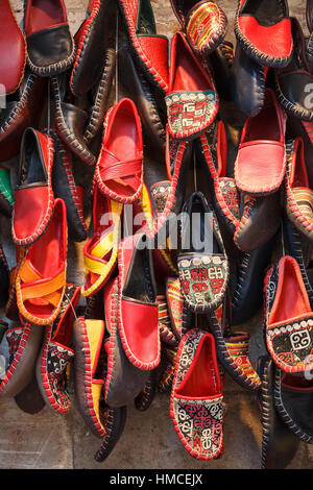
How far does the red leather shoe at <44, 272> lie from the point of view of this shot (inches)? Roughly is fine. 63 in, roughly.
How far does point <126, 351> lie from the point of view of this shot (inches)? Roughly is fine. 60 in, roughly.
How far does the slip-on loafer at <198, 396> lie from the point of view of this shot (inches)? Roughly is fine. 63 in, roughly.
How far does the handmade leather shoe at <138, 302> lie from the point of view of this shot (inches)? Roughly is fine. 61 in, roughly.
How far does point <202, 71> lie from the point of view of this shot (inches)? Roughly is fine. 64 in, roughly.
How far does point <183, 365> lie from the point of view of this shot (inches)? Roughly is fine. 62 in, roughly.
